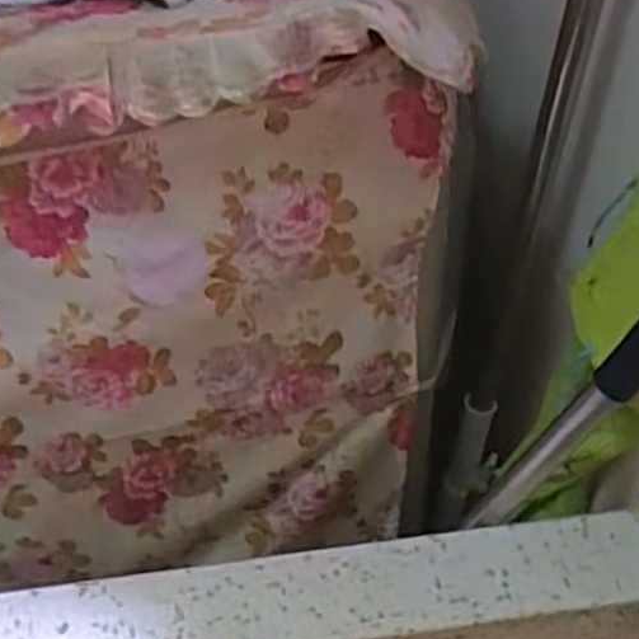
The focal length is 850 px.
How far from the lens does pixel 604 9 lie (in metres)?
0.624

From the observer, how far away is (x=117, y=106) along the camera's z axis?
19.96 inches

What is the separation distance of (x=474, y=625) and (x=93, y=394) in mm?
333

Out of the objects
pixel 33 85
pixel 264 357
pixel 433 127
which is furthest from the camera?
pixel 264 357

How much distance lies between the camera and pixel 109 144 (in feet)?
1.740

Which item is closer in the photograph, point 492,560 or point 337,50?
point 337,50

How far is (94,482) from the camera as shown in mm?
717

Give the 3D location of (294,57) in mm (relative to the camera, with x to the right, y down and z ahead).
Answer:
(-15, -153, 506)

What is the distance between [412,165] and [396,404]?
22.6 cm

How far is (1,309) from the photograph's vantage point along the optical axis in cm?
59.1

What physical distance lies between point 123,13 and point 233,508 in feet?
1.409

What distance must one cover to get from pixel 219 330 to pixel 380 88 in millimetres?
212

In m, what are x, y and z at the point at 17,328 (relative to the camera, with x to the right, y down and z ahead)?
(-0.215, 0.007, 0.601)

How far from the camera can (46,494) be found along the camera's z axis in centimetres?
71.4

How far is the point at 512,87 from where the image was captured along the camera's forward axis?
939 millimetres

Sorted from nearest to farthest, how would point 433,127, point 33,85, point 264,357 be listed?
point 33,85, point 433,127, point 264,357

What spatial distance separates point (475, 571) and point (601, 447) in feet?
0.490

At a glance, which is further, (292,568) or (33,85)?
(292,568)

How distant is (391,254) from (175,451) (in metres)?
0.256

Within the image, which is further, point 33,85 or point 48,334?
point 48,334

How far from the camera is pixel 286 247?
601 millimetres

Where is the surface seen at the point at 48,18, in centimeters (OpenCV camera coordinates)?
(-17.9, -19.9, 57.1)

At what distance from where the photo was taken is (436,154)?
0.580 meters
